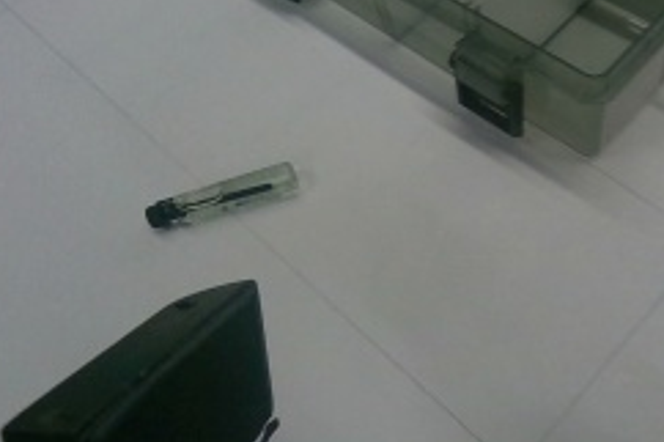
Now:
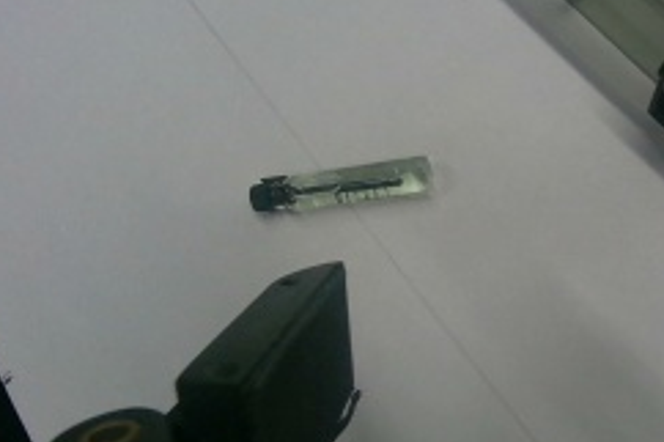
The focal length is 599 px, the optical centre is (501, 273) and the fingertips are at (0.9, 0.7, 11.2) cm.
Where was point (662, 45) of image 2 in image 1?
[453, 48]
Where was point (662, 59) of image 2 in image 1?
[449, 54]
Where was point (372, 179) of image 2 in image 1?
[247, 186]
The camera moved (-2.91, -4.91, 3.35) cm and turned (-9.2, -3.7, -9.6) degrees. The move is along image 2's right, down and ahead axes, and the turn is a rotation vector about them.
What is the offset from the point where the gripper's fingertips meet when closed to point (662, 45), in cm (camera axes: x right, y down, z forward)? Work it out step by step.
Match in image 1: (453, 48)
Lens distortion: small
Corrected for the turn = (453, 48) rotated by (9.2, 3.7, 9.6) degrees = (539, -71)
Parallax in x = 539 - 662 = -123 px
Pixels from centre = 539 - 501 = 38 px
Depth = (focal length * move right - pixels from centre * move ahead) / parallax = (599 * (-2.91) - 38 * 3.35) / (-123) = (-1743.09 - 127.3) / (-123) = -1870.39 / (-123) = 15.2 cm
Right of the camera = (x - centre x) * depth / focal length = (662 - 501) * 15.2 / 599 = 4.1 cm
Down from the camera = (y - centre y) * depth / focal length = (45 - 273) * 15.2 / 599 = -5.8 cm
From the fingertips = (right, down, depth) - fingertips = (4.1, -5.8, 15.2) - (0.9, 0.7, 11.2) = (3.2, -6.5, 4.0) cm
If I closed now, would that point be between the fingertips? no
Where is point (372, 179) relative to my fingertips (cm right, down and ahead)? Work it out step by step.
Match in image 1: (247, 186)
Lens distortion: small
Corrected for the turn = (247, 186) rotated by (9.2, 3.7, 9.6) degrees = (308, 49)
Parallax in y = 49 - 179 = -130 px
Pixels from centre = 49 - 273 = -224 px
Depth = (focal length * move down - pixels from centre * move ahead) / parallax = (599 * (-4.91) - (-224) * 3.35) / (-130) = (-2941.09 - (-750.4)) / (-130) = -2190.69 / (-130) = 16.9 cm
Right of the camera = (x - centre x) * depth / focal length = (372 - 501) * 16.9 / 599 = -3.6 cm
Down from the camera = (y - centre y) * depth / focal length = (179 - 273) * 16.9 / 599 = -2.7 cm
From the fingertips = (right, down, depth) - fingertips = (-3.6, -2.7, 16.9) - (0.9, 0.7, 11.2) = (-4.5, -3.4, 5.7) cm
If I closed now, would that point be between the fingertips? no
